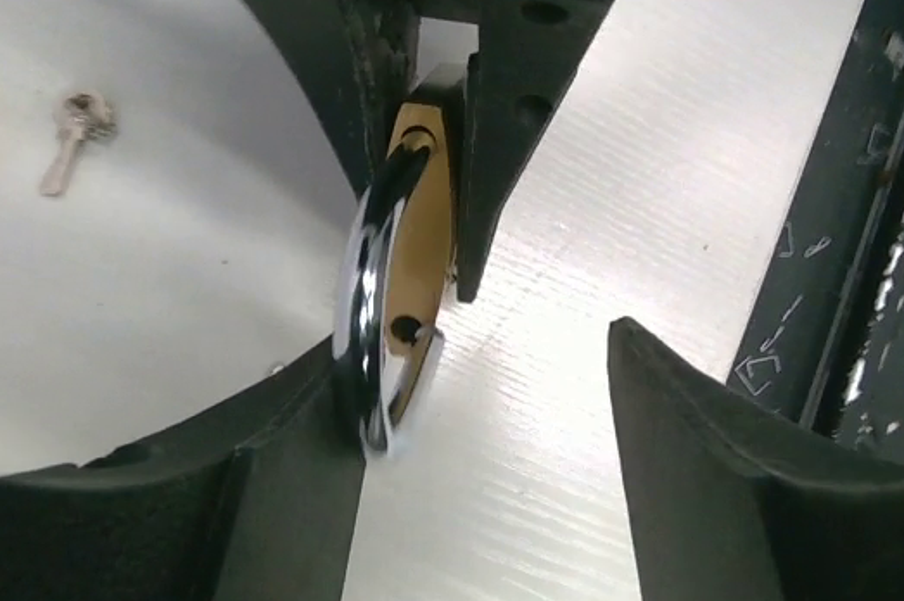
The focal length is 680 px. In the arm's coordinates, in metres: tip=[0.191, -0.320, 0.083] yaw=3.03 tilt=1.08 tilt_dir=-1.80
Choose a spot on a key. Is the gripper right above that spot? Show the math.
Key: pixel (83, 116)
Spot straight below the gripper: (452, 344)
Gap right in the image: about -0.113 m
Gap up in the image: about 0.067 m
Image right, in the arm's axes = (cos(yaw), sin(yaw)) = (cos(3.03), sin(3.03)) = (-0.994, 0.111)
Image up, in the arm's axes = (-sin(yaw), cos(yaw)) = (-0.111, -0.994)
Move = gap right * image right + gap up * image up = -0.113 * (-0.994, 0.111) + 0.067 * (-0.111, -0.994) = (0.105, -0.079) m
Target = tip + move = (0.191, -0.320) + (0.105, -0.079) = (0.296, -0.399) m
Distance to move = sqrt(0.105^2 + (-0.079)^2) = 0.131 m
Lined up (within 0.02 m)? 0.131 >= 0.02, so no
